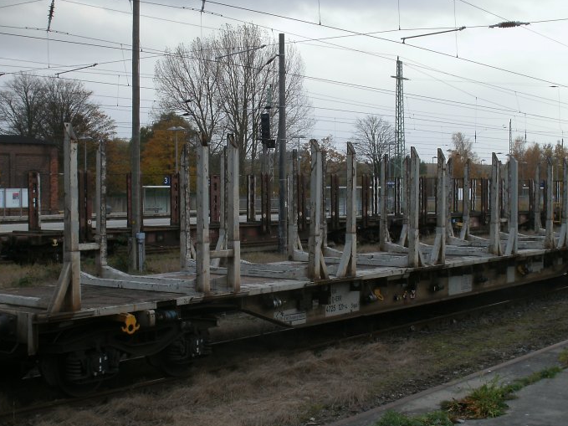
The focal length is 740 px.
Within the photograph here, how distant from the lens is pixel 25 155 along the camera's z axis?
55187 mm

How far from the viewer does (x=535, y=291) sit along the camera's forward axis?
16896 millimetres

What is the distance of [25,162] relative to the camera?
55.3 m

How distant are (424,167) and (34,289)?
4868 cm

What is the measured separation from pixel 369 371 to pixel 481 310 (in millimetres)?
5832

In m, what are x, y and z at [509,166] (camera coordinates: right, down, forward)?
(4.63, -0.95, 15.30)

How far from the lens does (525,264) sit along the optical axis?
14924mm

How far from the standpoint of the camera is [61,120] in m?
63.8

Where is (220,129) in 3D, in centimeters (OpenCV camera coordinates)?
(-347, -456, 4075)

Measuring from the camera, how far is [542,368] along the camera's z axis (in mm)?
8410

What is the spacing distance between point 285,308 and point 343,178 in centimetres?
3633

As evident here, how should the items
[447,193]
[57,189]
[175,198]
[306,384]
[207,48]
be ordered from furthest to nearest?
[57,189], [207,48], [175,198], [447,193], [306,384]

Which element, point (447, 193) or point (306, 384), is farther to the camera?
point (447, 193)

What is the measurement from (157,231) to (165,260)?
99cm

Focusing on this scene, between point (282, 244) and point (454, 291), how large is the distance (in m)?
11.0

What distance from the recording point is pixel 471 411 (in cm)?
663

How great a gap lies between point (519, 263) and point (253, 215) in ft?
42.8

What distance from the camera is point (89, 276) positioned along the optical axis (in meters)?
9.75

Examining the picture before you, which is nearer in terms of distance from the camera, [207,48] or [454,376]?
[454,376]

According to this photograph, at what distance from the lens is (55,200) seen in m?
51.1

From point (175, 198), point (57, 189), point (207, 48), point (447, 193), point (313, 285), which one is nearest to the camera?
point (313, 285)

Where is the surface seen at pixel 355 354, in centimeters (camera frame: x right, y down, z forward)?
(97, 192, 1002)

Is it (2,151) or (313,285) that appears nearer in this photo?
(313,285)
